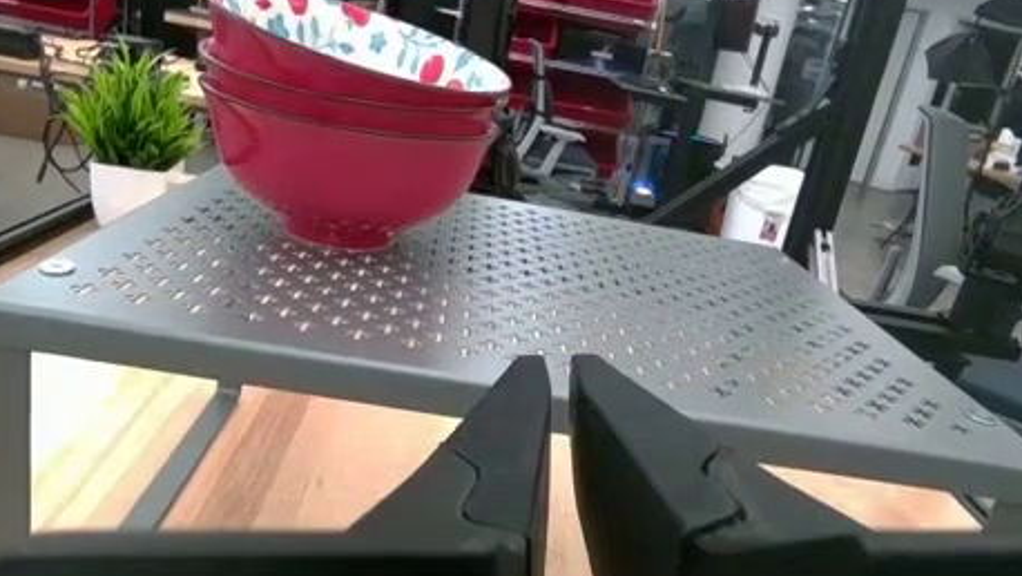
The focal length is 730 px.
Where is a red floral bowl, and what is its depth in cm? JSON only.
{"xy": [320, 61], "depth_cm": 22.8}
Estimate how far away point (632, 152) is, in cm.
353.8
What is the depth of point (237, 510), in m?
0.36
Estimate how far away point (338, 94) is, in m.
0.23
